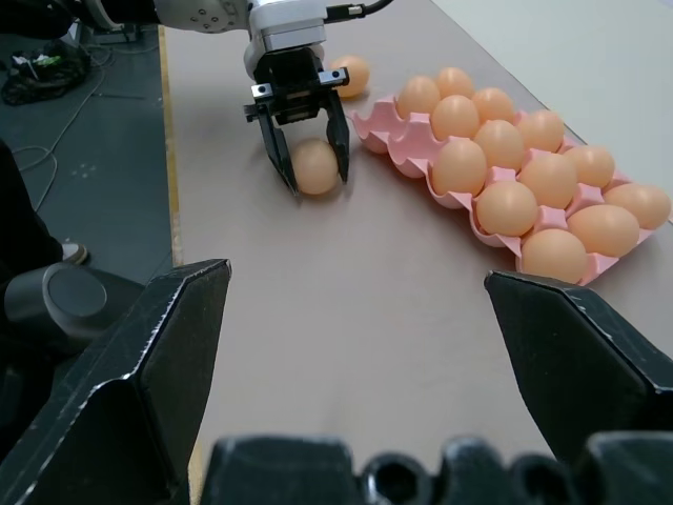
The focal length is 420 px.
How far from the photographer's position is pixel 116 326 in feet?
0.210

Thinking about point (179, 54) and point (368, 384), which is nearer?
point (368, 384)

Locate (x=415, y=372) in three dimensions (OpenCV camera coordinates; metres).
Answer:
(0.049, 0.071, 0.240)

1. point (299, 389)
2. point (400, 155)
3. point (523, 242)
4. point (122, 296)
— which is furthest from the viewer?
point (122, 296)

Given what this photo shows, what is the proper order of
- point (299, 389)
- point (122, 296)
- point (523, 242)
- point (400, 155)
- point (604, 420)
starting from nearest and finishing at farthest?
point (604, 420), point (299, 389), point (523, 242), point (400, 155), point (122, 296)

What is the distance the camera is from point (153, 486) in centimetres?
6.5

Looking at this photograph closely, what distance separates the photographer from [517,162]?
0.315 metres

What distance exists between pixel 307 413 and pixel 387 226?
0.153m

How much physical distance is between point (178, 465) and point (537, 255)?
24.4cm

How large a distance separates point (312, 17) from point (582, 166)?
224mm

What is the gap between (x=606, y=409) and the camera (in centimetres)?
6.3

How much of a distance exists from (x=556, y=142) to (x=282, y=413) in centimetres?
29.7

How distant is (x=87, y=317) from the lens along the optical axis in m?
0.409

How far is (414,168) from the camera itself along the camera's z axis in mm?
328

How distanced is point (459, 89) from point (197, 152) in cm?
24.4

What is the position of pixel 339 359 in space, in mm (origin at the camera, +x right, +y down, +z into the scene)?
(5, 63, 244)

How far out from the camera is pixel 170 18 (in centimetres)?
34.3

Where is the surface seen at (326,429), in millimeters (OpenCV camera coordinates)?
(-2, 94, 218)

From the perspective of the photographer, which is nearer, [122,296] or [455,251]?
[455,251]

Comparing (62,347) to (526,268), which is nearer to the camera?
(526,268)

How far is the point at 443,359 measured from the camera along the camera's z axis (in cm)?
24.7

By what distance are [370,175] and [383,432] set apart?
0.702ft

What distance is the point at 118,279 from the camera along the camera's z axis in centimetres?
46.6
